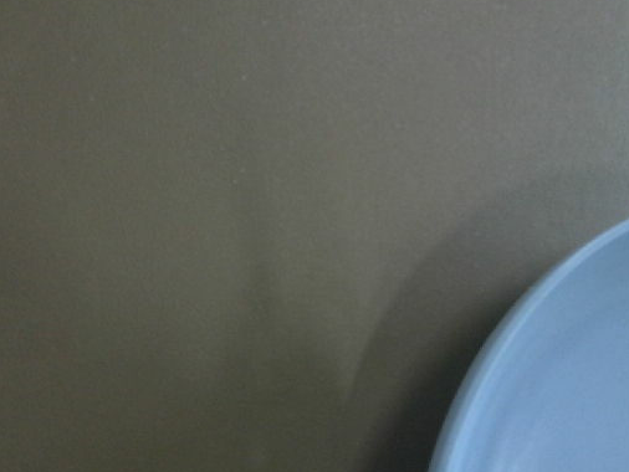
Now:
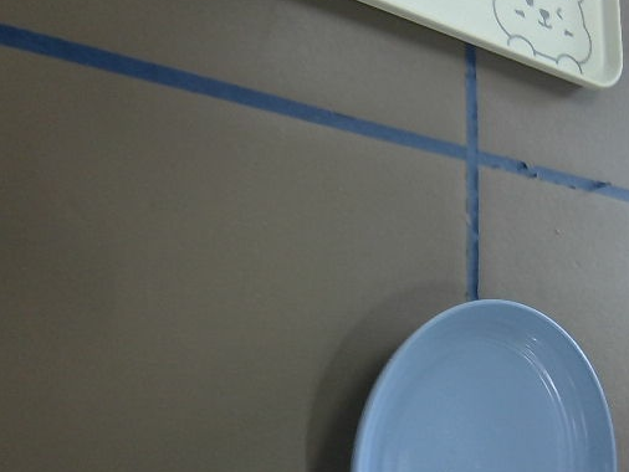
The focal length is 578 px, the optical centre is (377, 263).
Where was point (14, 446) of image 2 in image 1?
out of view
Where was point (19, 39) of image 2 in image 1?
out of view
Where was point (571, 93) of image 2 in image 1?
out of view
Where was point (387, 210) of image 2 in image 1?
[514, 21]
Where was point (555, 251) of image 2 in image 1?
out of view
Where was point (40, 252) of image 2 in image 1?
out of view
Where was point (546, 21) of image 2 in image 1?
out of view
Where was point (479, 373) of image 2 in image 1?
out of view
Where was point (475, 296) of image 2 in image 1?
out of view
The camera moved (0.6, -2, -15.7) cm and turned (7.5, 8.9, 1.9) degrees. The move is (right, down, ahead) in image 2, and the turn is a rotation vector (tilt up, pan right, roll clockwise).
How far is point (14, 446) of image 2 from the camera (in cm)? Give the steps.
In image 1: out of view, so can't triangulate
Depth ~ 24.1 cm
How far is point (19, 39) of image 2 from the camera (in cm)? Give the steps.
In image 1: out of view, so can't triangulate
Depth ~ 26.0 cm
